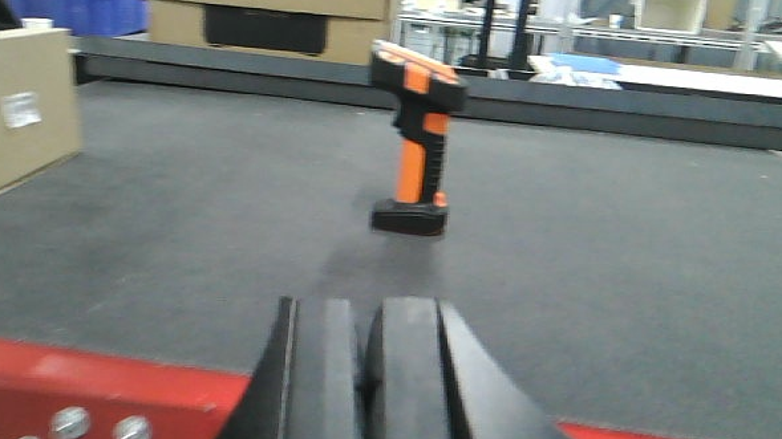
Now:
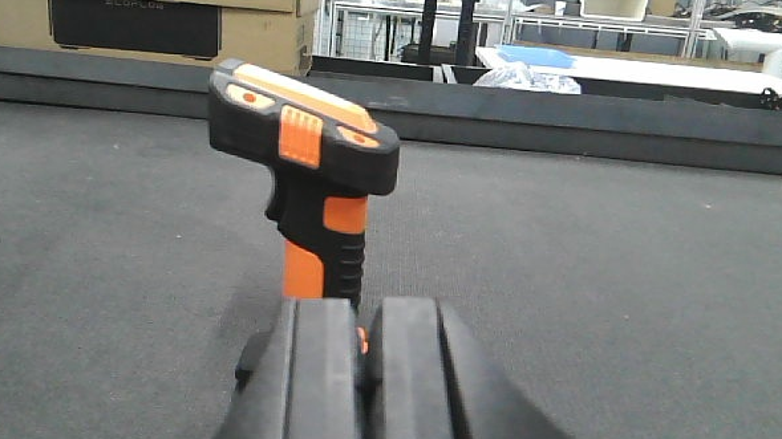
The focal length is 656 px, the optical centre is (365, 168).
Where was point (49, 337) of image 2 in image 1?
[260, 201]
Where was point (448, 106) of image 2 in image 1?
[498, 92]
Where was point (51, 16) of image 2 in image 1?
[204, 22]
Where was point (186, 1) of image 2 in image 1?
[303, 12]
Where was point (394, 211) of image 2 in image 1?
[455, 156]
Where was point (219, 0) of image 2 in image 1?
[328, 11]
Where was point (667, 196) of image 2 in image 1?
[664, 158]
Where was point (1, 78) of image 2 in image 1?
[167, 68]
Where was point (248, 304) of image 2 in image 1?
[368, 195]
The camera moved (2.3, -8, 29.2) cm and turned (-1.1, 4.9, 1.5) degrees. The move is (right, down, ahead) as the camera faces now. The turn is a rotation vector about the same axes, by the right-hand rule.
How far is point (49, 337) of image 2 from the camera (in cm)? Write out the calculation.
Match in image 1: (260, 201)
Lens distortion: small
With the camera's turn undone = (260, 201) rotated by (1.1, -4.9, -1.5) degrees = (202, 192)
Shift in x = 202 − 49 = 153 px
Pixels from centre = 202 − 365 = -163 px
Depth = (focal length × move right − pixels from centre × move ahead) ÷ shift = (656 × 2.3 − (-163) × 29.2) ÷ 153 = (1508.8 − (-4759.6)) ÷ 153 = 6268.4 ÷ 153 = 41.0 cm
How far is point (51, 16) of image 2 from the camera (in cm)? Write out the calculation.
Match in image 1: (204, 22)
Lens distortion: small
With the camera's turn undone = (204, 22) rotated by (1.1, -4.9, -1.5) degrees = (138, 10)
Shift in x = 138 − 51 = 87 px
Pixels from centre = 138 − 365 = -227 px
Depth = (focal length × move right − pixels from centre × move ahead) ÷ shift = (656 × 2.3 − (-227) × 29.2) ÷ 87 = (1508.8 − (-6628.4)) ÷ 87 = 8137.2 ÷ 87 = 93.5 cm
